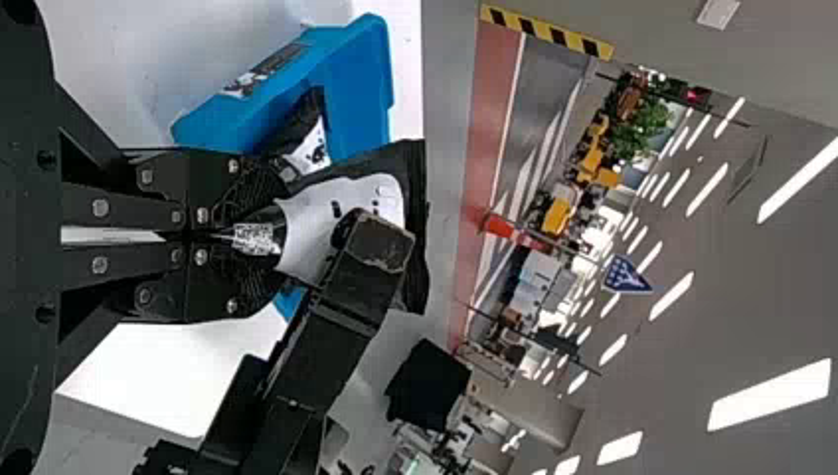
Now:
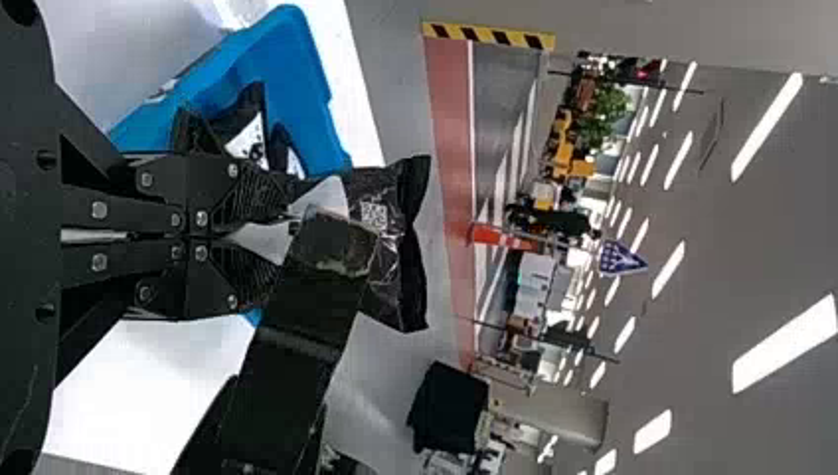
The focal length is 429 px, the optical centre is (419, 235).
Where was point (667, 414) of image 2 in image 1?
[637, 435]
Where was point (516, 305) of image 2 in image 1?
[513, 299]
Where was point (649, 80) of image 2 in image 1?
[696, 102]
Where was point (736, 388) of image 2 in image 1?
[711, 427]
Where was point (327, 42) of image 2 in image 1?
[397, 42]
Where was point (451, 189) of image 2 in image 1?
[474, 175]
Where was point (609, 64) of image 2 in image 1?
[659, 76]
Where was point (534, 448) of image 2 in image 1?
[501, 436]
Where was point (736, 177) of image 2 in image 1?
[762, 220]
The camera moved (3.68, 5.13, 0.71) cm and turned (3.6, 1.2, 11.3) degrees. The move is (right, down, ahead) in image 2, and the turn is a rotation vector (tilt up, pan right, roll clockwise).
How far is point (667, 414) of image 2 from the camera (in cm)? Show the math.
Match in image 1: (637, 435)
Lens distortion: small
Without the rotation = (637, 435) rotated by (-3.6, -1.2, -11.3) degrees = (670, 419)
Disparity in y = 419 − 414 = 5 px, too small to triangulate
Depth ≈ 418.3 cm
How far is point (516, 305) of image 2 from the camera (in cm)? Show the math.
Match in image 1: (513, 299)
Lens distortion: small
Without the rotation = (513, 299) rotated by (-3.6, -1.2, -11.3) degrees = (518, 307)
Disparity in x = 518 − 516 = 2 px, too small to triangulate
Depth ≈ 818.3 cm
